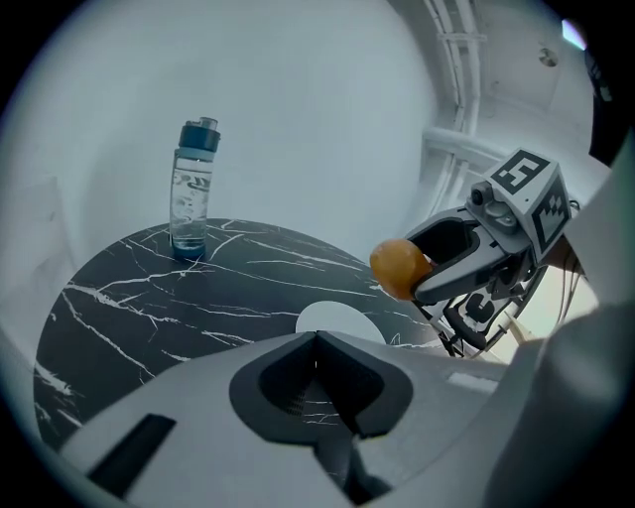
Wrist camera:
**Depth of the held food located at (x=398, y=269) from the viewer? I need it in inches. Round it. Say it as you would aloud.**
Five inches

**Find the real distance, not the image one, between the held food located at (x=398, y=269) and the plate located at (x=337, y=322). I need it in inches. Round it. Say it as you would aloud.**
Six inches

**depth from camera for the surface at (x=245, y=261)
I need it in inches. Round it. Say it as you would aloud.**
Thirteen inches

